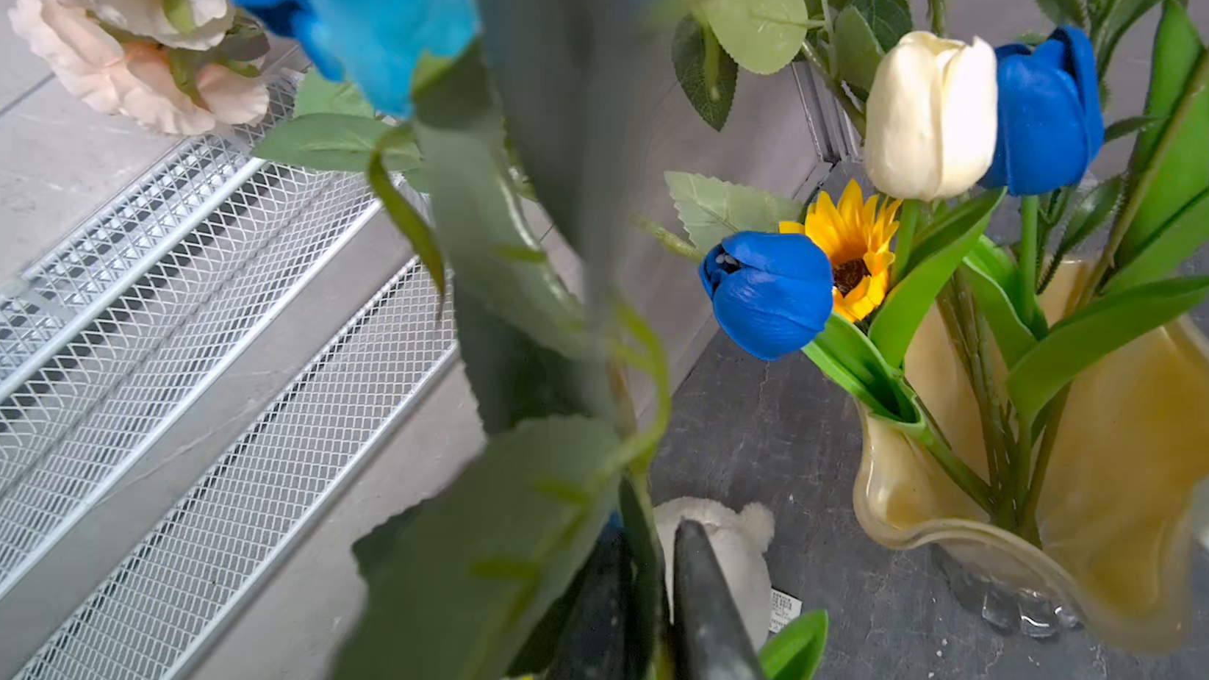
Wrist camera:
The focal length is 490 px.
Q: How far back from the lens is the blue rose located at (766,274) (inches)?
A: 5.6 in
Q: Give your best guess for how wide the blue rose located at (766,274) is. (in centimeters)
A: 3.8 cm
